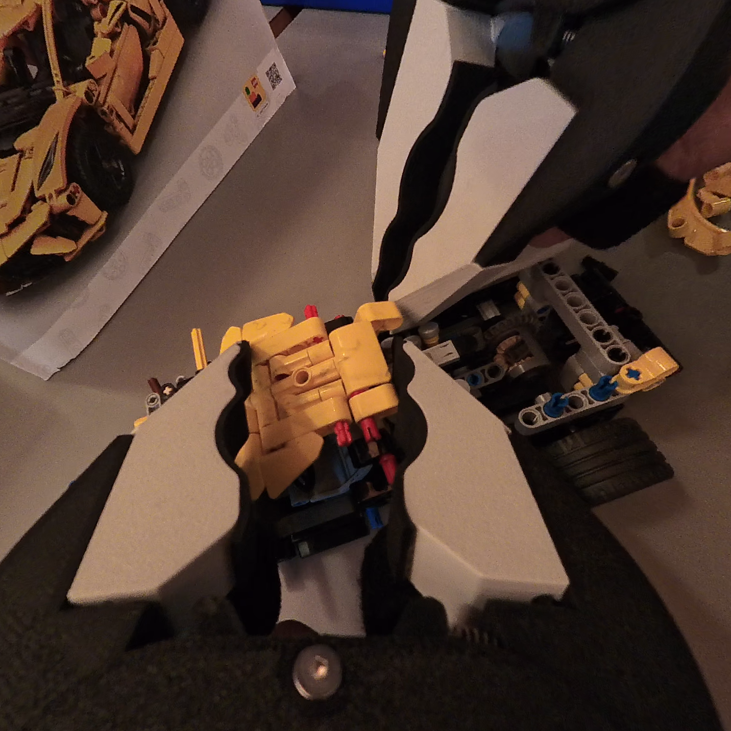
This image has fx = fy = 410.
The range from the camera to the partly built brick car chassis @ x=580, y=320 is 15 centimeters.
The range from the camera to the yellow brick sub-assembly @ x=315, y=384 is 14 centimeters.
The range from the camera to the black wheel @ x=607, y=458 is 14 centimeters.
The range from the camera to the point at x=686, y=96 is 8 centimeters.
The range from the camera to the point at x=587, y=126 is 9 centimeters.
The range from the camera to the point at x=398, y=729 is 4 centimeters.
